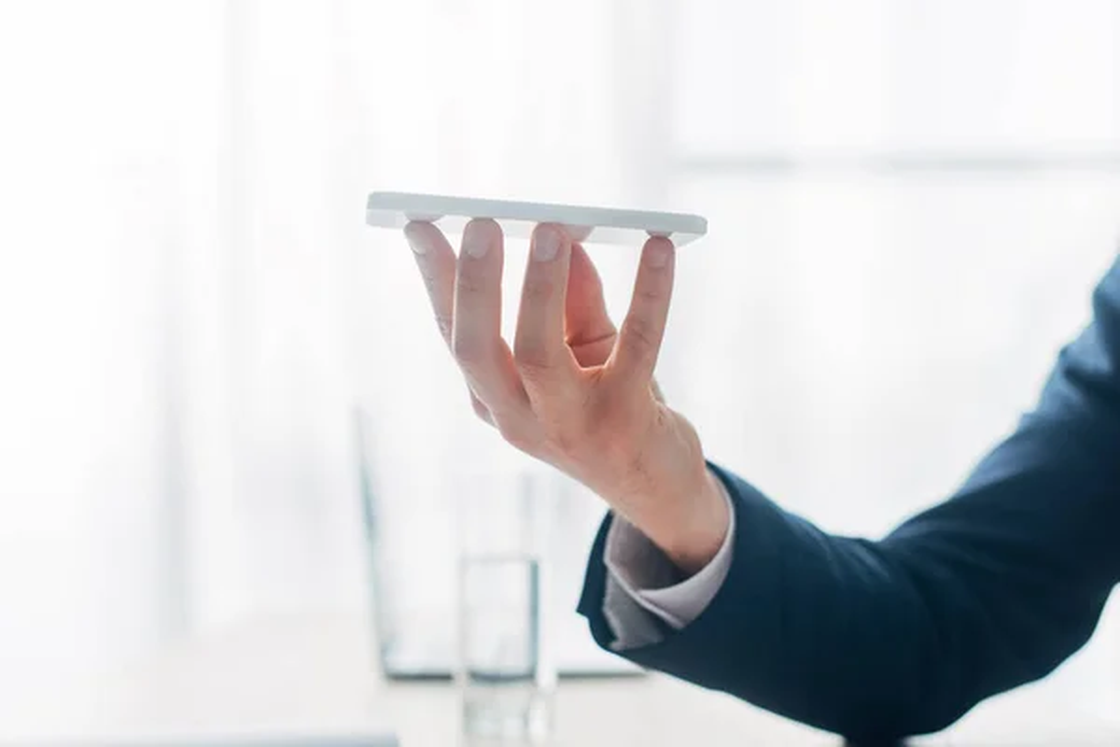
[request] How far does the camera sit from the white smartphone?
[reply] 816 mm
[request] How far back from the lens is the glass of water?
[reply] 1002 mm
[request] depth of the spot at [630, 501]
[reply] 935 mm
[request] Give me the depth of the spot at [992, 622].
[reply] 1064 mm
